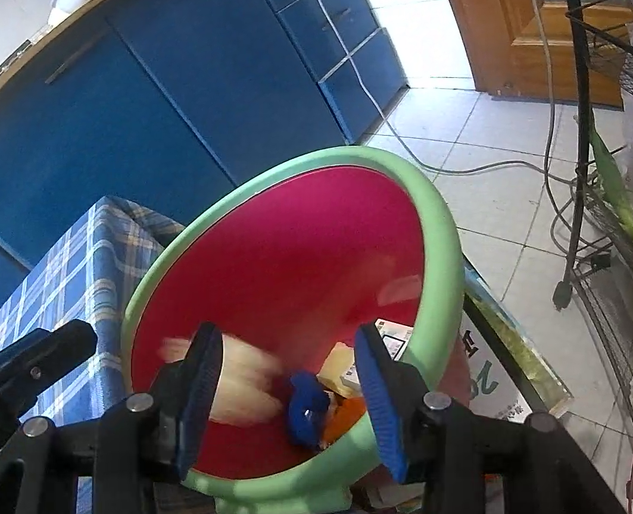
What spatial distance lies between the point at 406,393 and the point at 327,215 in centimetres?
23.1

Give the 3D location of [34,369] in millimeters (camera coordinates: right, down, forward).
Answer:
(-108, 46, 107)

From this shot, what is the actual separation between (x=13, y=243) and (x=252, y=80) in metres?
0.667

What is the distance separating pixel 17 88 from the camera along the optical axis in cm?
44.8

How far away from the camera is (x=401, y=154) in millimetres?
1061

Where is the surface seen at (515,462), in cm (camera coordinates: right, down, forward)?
(4.6, 4.7, 6.5)

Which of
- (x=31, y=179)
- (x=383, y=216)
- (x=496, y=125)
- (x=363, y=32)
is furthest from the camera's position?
(x=363, y=32)

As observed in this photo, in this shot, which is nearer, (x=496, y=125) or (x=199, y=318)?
(x=199, y=318)

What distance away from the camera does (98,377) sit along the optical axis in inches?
7.58

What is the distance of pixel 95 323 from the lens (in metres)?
0.230

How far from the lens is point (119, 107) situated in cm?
61.6

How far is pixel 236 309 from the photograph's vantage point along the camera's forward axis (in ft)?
1.134

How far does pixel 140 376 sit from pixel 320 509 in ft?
0.518

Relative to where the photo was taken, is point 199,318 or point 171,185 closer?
point 199,318

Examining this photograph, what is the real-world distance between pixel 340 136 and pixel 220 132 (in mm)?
429

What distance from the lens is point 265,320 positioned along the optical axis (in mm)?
370

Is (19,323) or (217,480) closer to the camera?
(217,480)

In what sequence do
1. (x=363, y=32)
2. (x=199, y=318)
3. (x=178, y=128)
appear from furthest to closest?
(x=363, y=32) → (x=178, y=128) → (x=199, y=318)

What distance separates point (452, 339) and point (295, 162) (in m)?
0.192

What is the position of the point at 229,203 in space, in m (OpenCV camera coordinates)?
(-0.075, -0.047, 0.309)

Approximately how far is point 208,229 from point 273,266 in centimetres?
7.2

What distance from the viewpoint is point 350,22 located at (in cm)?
97.8

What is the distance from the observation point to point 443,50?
103.9 centimetres
